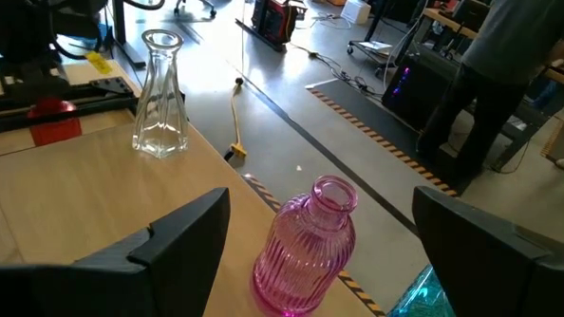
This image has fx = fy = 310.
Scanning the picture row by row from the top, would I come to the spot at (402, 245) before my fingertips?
No
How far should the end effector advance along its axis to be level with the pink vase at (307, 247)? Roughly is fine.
About 7 cm
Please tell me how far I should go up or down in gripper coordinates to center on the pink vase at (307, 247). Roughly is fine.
Down 8 cm
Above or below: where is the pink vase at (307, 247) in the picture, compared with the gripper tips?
Below
